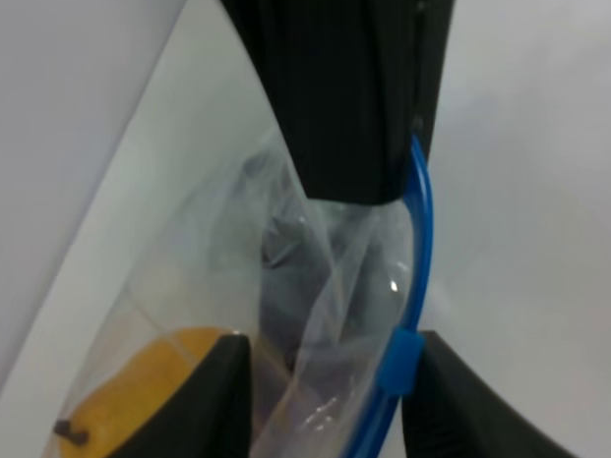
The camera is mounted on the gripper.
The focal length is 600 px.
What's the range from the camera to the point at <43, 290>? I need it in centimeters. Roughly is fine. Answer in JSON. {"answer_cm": 39}
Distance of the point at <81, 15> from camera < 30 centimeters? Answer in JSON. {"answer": false}
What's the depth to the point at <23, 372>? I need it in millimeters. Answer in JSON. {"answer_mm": 346}
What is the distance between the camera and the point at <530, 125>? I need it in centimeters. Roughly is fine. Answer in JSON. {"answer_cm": 19}
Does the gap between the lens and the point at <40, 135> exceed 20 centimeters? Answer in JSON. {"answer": true}
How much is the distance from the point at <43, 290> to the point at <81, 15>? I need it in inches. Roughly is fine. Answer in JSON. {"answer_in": 7}
